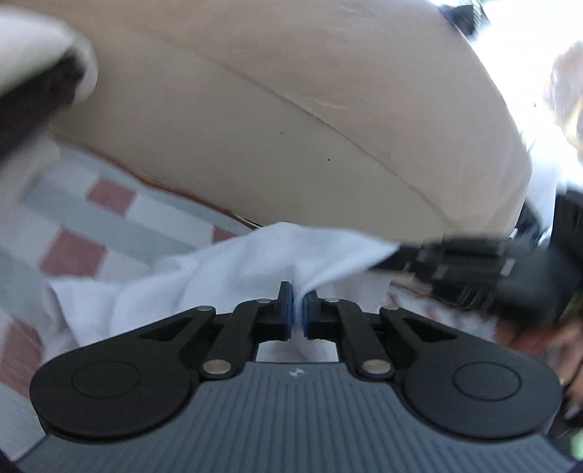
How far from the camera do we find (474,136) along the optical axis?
49.8 cm

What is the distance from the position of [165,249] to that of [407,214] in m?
0.50

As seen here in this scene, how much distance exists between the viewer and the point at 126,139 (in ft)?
1.29

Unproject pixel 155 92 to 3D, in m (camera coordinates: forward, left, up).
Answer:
(0.360, 0.235, 0.246)

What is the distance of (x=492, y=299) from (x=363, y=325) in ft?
0.34

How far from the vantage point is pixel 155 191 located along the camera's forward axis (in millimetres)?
424

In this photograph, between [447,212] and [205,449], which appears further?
[447,212]

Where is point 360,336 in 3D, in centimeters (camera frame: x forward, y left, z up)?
(7.9, -2.0, -3.0)

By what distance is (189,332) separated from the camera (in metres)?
0.08

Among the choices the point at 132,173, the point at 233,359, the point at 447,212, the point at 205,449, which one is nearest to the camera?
the point at 205,449

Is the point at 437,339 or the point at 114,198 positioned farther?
the point at 114,198

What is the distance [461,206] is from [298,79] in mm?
507

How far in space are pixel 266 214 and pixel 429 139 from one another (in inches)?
14.63

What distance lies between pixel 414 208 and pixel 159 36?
2.041 ft

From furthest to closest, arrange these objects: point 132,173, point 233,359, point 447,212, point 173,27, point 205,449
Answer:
point 447,212
point 132,173
point 173,27
point 233,359
point 205,449

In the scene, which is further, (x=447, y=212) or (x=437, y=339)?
(x=447, y=212)

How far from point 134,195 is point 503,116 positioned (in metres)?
0.82

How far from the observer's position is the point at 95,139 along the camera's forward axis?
37.8 cm

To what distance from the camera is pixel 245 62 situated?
0.36 metres

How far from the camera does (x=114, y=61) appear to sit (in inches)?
11.95

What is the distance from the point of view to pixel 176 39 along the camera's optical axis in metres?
0.31

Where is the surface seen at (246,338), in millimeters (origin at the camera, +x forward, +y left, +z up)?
(77, 15, -30)

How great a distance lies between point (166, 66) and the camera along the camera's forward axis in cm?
33.7
